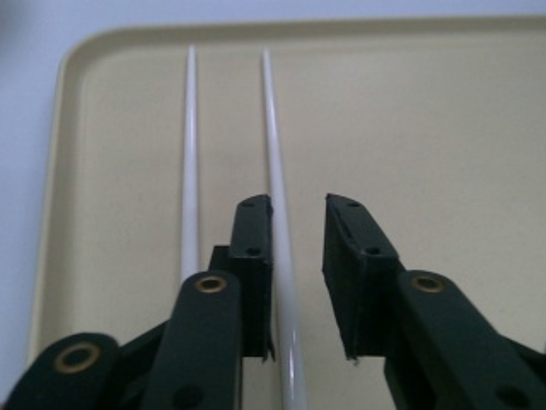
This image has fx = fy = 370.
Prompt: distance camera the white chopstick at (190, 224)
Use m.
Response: Around 0.142 metres

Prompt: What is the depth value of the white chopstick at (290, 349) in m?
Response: Around 0.120 metres

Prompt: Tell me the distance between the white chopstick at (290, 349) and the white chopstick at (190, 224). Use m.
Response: Around 0.058 metres

